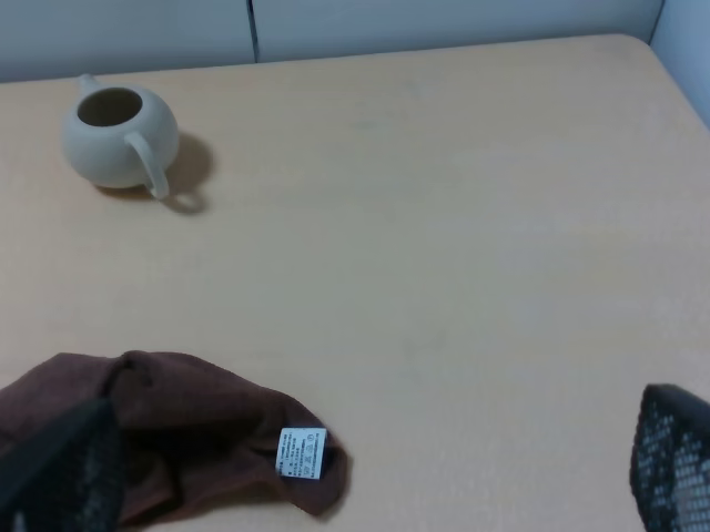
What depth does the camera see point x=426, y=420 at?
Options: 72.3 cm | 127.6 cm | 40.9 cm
40.9 cm
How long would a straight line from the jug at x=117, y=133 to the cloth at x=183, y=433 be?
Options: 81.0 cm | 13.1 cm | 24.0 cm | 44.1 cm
24.0 cm
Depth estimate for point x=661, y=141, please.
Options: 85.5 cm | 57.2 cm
57.2 cm
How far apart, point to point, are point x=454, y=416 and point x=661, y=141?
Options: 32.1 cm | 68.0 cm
32.1 cm
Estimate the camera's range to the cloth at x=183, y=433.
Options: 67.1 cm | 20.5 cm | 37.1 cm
37.1 cm
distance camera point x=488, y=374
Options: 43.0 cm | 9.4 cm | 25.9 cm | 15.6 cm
43.0 cm
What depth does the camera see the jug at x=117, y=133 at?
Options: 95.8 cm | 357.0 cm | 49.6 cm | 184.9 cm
49.6 cm
